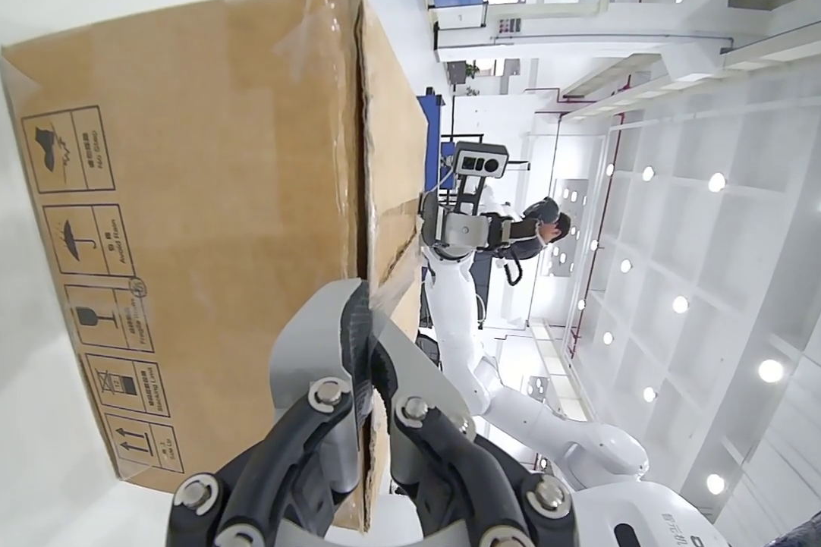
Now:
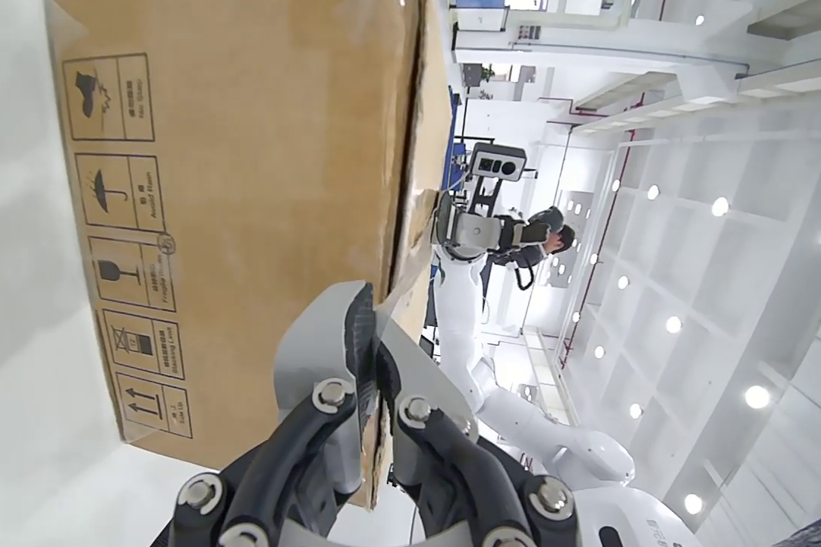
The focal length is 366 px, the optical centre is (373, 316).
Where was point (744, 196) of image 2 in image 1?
[740, 169]
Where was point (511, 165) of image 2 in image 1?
[493, 162]
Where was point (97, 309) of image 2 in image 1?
[80, 353]
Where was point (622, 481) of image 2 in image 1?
[636, 474]
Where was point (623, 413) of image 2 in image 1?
[637, 397]
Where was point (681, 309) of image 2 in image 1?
[686, 289]
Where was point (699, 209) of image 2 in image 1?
[696, 187]
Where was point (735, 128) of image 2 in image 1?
[725, 103]
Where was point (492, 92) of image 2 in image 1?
[478, 87]
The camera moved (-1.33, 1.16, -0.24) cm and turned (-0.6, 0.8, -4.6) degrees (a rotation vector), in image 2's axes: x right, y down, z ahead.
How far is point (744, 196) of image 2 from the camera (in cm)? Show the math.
In image 1: (740, 169)
Lens distortion: too large to triangulate
Depth ~ 485.3 cm
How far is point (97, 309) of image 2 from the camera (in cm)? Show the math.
In image 1: (80, 353)
Lens distortion: too large to triangulate
Depth ~ 19.1 cm
